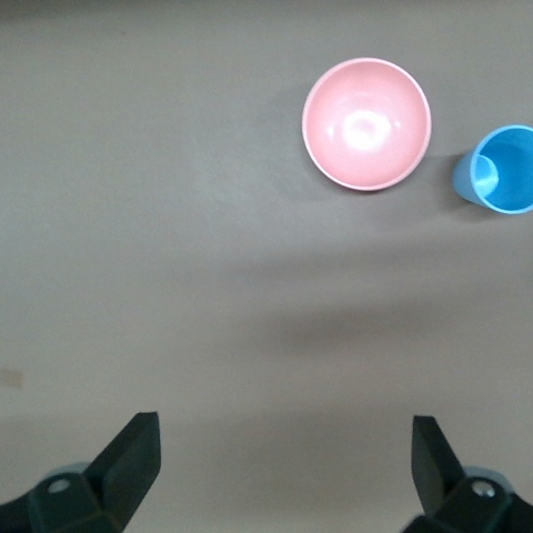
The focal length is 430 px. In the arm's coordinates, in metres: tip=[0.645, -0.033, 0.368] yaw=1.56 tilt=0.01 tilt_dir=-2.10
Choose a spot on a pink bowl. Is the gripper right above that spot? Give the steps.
Pink bowl: at (365, 111)
Spot straight below the gripper: (309, 283)
Gap right in the picture ≈ 0.067 m
Gap up in the picture ≈ 0.200 m
Picture right, in the arm's axes = (cos(yaw), sin(yaw)) = (cos(1.56), sin(1.56)) = (0.011, 1.000)
Picture up, in the arm's axes = (-sin(yaw), cos(yaw)) = (-1.000, 0.011)
Move = gap right × picture right + gap up × picture up = 0.067 × (0.011, 1.000) + 0.200 × (-1.000, 0.011) = (-0.199, 0.069) m
Target = tip + move = (0.645, -0.033) + (-0.199, 0.069) = (0.446, 0.036) m
Distance to move = √((-0.199)² + 0.069²) = 0.211 m
Lined up (within 0.02 m)? 0.211 ≥ 0.02, so no
